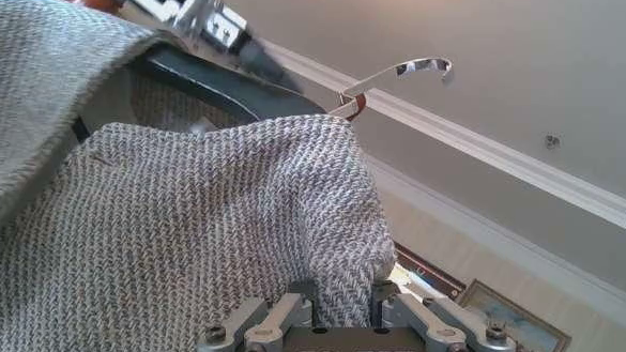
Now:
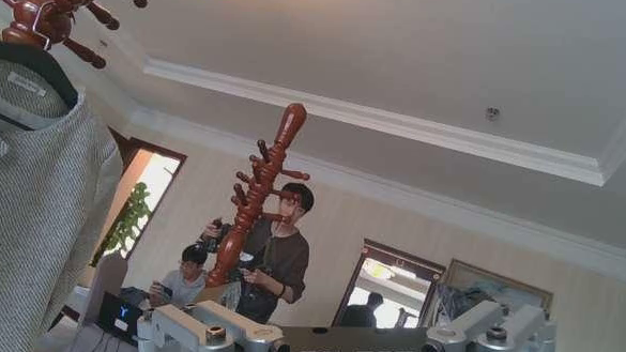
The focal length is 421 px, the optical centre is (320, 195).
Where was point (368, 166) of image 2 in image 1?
[410, 169]
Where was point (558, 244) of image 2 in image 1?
[587, 289]
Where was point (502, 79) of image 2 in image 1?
[570, 109]
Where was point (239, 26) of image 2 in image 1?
[313, 4]
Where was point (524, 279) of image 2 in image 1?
[544, 317]
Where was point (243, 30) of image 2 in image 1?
[317, 9]
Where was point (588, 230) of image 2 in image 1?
[623, 282]
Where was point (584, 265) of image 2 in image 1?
[611, 317]
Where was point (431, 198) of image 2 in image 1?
[467, 214]
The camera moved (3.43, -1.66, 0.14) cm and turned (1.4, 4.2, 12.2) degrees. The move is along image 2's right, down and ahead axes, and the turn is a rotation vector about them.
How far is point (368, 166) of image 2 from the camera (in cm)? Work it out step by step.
In image 1: (410, 169)
Lens distortion: small
Corrected for the turn = (410, 169) rotated by (-1.4, -4.2, -12.2) degrees = (372, 165)
Shift in x = 372 − 368 = 4 px, too small to triangulate
Depth ≈ 390.0 cm
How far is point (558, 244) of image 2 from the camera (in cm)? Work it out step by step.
In image 1: (587, 289)
Lens distortion: small
Corrected for the turn = (587, 289) rotated by (-1.4, -4.2, -12.2) degrees = (561, 242)
Shift in x = 561 − 558 = 3 px, too small to triangulate
Depth ≈ 343.7 cm
